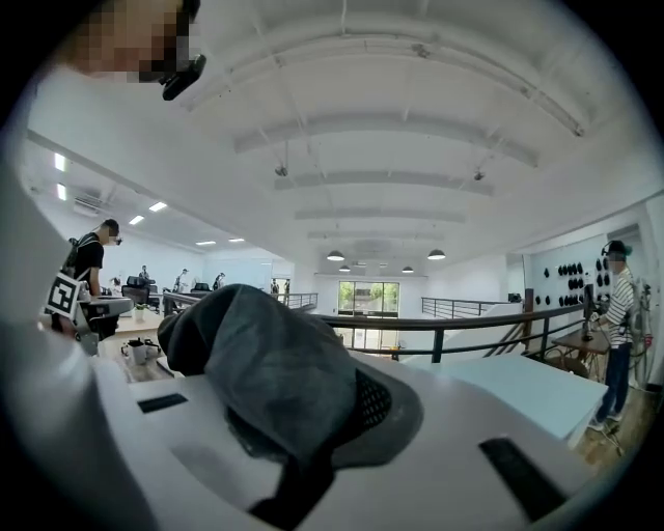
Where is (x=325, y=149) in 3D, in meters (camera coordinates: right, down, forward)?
(-0.132, -2.214, 2.438)

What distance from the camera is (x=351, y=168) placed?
115.36 inches

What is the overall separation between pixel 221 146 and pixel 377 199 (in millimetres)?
3656

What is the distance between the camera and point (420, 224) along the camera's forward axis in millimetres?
4537

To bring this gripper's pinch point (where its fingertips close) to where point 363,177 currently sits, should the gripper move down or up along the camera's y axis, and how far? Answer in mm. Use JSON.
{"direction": "up", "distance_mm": 2103}

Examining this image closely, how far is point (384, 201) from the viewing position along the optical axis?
3.96m

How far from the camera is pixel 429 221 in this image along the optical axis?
4.26 metres

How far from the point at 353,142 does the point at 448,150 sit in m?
1.74

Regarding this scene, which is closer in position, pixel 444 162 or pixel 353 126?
pixel 353 126

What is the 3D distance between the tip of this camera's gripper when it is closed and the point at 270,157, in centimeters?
350.8

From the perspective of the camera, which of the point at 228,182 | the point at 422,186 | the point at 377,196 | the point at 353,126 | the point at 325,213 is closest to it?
the point at 353,126

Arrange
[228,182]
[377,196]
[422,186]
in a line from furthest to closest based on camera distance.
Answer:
[377,196]
[422,186]
[228,182]

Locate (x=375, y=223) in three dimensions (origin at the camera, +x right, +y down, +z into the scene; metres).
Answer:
(1.397, -1.565, 4.926)

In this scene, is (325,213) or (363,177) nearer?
(363,177)

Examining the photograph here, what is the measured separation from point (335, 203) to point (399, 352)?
4.10 meters

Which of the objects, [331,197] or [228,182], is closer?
[228,182]

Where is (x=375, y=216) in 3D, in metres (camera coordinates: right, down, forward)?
(1.259, -1.625, 4.406)

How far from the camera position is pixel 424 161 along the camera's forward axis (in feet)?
7.96

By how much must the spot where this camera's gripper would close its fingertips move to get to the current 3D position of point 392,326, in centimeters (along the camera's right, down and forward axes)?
(41.8, 32.4, 89.5)

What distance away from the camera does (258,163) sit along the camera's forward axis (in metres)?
2.64

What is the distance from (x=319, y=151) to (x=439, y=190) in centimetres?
289.8

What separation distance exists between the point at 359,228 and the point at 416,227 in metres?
1.97

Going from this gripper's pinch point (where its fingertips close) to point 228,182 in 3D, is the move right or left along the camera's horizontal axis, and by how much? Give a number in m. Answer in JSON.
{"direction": "left", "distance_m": 1.837}

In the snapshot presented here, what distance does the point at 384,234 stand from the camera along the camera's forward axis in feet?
17.68

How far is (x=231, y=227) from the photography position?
8.345 feet

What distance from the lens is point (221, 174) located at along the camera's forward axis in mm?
2064

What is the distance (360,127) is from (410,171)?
1.63 m
